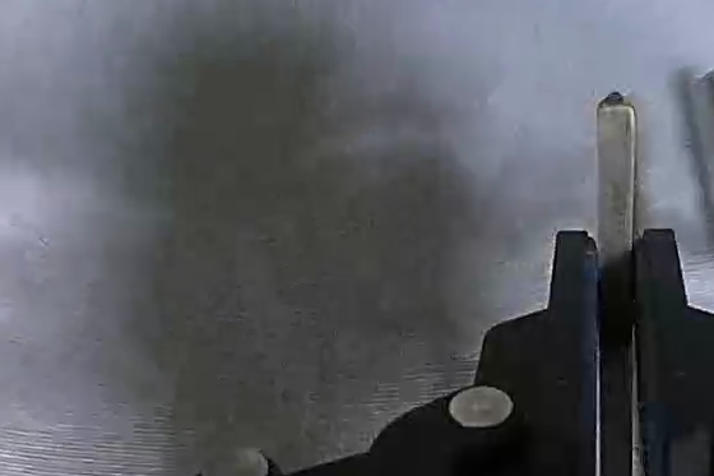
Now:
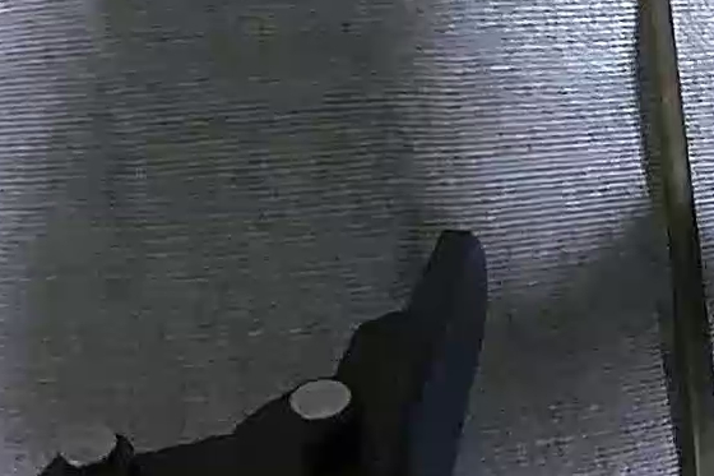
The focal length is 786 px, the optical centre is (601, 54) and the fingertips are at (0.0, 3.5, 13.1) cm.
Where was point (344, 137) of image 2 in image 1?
[378, 388]
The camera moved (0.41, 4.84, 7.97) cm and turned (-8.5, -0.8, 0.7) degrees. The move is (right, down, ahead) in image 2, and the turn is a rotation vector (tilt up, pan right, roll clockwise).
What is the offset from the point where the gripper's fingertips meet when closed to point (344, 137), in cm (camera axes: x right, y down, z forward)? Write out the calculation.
Match in image 1: (378, 388)
Lens distortion: too large to triangulate
Depth ≈ 13.7 cm
Right of the camera ≈ -4.7 cm
Down from the camera ≈ 1.5 cm
Offset = (right, down, depth) − fingertips = (-4.7, 1.5, 13.7) − (0.0, 3.5, 13.1) = (-4.7, -2.0, 0.6) cm
If I closed now, would that point be between the fingertips? maybe
